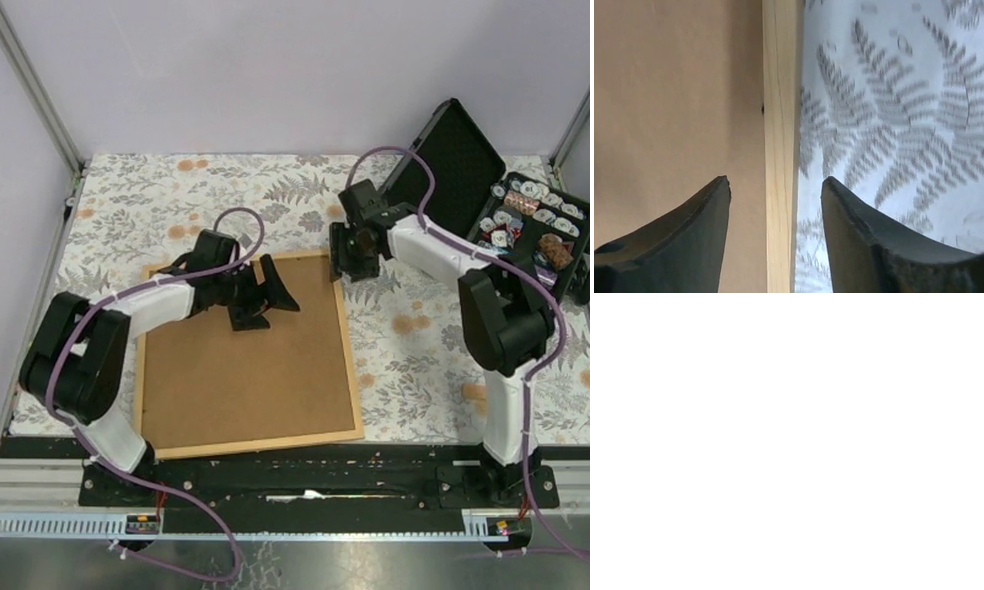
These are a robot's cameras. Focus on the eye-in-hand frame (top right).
### How far are the tips of the gripper jaws from the fern-print cloth located at (955, 106)?
9.2 cm.

### Estimate the straight-line distance from the gripper tips to the light-wood rail located at (779, 66).
5.5 cm.

